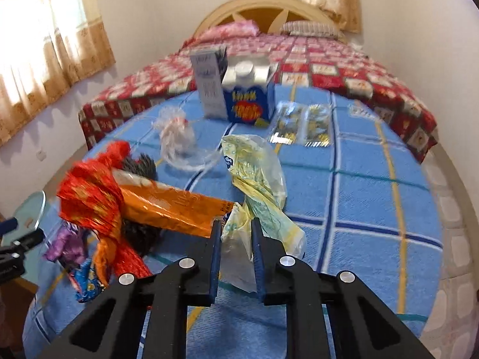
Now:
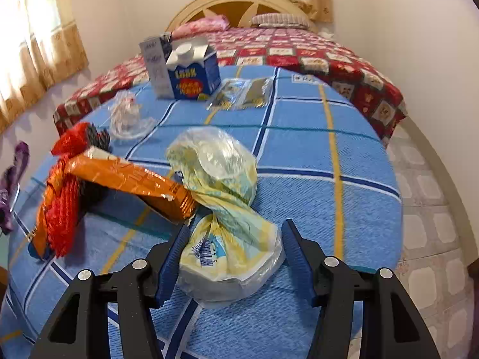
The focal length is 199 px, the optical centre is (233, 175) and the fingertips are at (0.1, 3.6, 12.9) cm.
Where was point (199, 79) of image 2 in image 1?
[259, 104]
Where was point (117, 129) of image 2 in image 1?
[169, 155]
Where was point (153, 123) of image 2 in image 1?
[216, 155]
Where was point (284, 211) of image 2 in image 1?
[362, 268]
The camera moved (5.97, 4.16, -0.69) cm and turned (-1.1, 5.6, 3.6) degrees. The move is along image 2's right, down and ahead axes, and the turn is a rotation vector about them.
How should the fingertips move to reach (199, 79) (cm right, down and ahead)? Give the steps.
Same point in image 1: (259, 104)
Lens distortion: too large to triangulate
Estimated depth ≈ 29.6 cm
Right of the camera ≈ -5.5 cm
Down from the camera ≈ -15.8 cm
From the fingertips = (right, down, depth) - fingertips = (-5.5, -15.8, 29.6) - (0.1, 3.6, 12.9) = (-5.6, -19.4, 16.7) cm
Would the fingertips close on that exact spot? no
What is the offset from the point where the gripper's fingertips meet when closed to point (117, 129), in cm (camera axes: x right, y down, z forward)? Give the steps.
Same point in image 1: (169, 155)
Lens distortion: too large to triangulate
Estimated depth ≈ 25.0 cm
Right of the camera ≈ -17.0 cm
Down from the camera ≈ -6.7 cm
From the fingertips = (right, down, depth) - fingertips = (-17.0, -6.7, 25.0) - (0.1, 3.6, 12.9) = (-17.1, -10.3, 12.1) cm
Would the fingertips close on that exact spot? no
